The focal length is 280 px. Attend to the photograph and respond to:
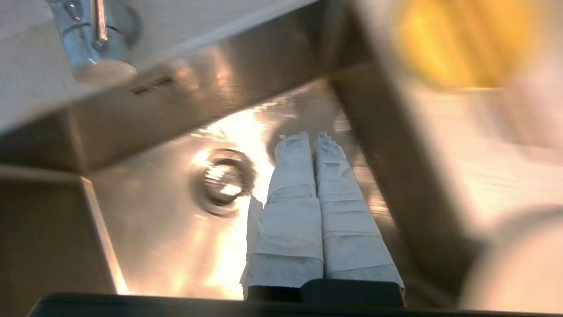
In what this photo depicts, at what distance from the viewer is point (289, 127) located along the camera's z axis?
0.52 meters

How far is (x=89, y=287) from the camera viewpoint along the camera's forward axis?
0.45 m

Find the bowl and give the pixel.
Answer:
(462,40)

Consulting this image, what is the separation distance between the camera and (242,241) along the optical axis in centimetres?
50.4

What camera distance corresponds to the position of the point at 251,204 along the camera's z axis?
0.51m

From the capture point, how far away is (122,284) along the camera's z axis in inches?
19.51

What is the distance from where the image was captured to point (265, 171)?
1.689 ft

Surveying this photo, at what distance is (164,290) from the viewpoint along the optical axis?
0.49 meters
